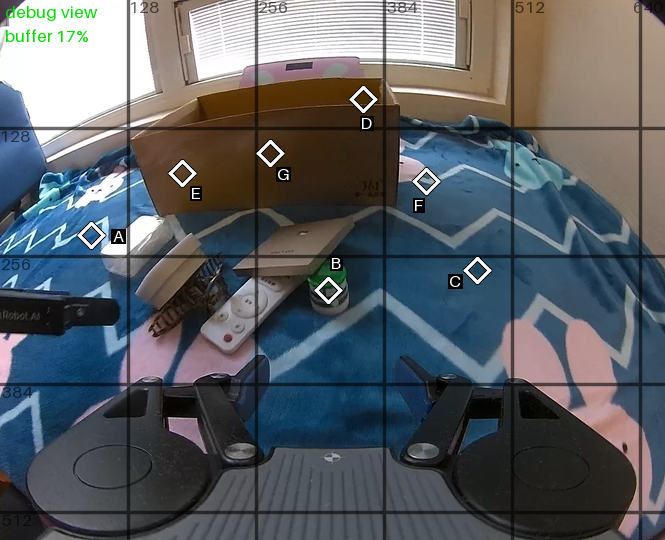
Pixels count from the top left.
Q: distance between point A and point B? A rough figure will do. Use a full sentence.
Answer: The direct distance between point A and point B works out to 43 cm.
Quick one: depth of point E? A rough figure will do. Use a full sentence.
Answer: Looking through the camera, point E is about 35 cm away.
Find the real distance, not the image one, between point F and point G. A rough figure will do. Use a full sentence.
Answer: As the crow flies, point F to point G is 23 cm.
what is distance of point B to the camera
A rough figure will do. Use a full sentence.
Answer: Point B has a depth from the camera of 24 cm.
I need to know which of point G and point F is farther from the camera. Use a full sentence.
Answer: Given point G and point F, the farther one from the lens is point F.
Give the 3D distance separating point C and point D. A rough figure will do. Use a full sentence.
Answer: Point C and point D are 36 cm apart.
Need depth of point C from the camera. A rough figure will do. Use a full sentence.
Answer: The estimated depth of point C from the camera is 28 cm.
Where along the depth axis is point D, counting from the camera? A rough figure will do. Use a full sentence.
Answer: The distance from the camera to point D is 45 cm.
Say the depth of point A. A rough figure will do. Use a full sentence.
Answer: From the lens, point A is about 39 cm away.
